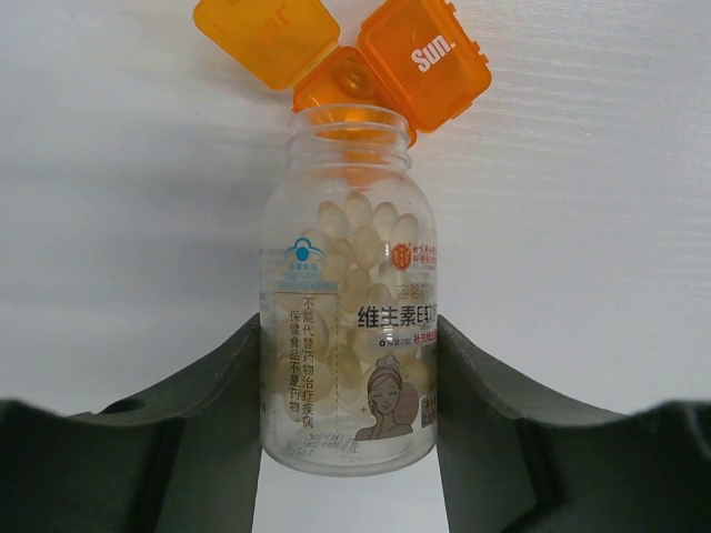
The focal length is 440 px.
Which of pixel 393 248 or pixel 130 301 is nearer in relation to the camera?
pixel 393 248

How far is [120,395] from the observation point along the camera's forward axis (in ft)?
0.771

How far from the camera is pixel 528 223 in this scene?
17.8 cm

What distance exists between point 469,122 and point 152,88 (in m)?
0.121

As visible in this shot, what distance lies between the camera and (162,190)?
0.597ft

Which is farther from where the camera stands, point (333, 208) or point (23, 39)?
point (23, 39)

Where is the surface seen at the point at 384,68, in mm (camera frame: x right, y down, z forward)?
(8, -63, 136)

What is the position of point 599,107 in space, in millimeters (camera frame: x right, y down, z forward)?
(88, -60, 157)

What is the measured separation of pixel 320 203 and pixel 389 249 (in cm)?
2.1

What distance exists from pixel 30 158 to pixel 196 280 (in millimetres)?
83

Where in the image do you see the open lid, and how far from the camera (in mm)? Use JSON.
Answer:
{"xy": [264, 40], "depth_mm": 119}

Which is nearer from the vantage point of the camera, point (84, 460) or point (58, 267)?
point (84, 460)

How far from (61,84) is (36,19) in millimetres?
22

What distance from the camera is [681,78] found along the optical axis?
0.498 feet

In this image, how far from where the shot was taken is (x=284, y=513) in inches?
10.59

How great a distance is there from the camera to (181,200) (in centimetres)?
18.3

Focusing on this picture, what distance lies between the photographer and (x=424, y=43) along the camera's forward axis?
13.2cm

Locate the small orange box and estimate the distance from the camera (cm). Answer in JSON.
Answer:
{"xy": [427, 61], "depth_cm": 13.4}

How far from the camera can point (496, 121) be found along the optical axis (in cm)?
16.1
